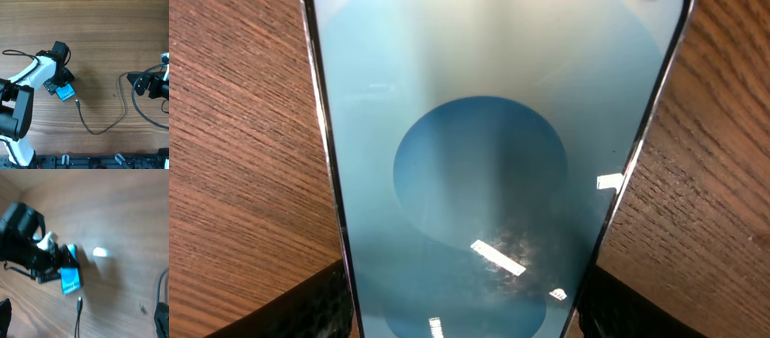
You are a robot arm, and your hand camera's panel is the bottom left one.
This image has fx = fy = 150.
Would you say the phone near <70, 280> is left or right of the gripper?
Answer: Left.
How far ahead along the tool axis is the phone near <70, 280> from the TCP?
Answer: Roughly 11.2 in.
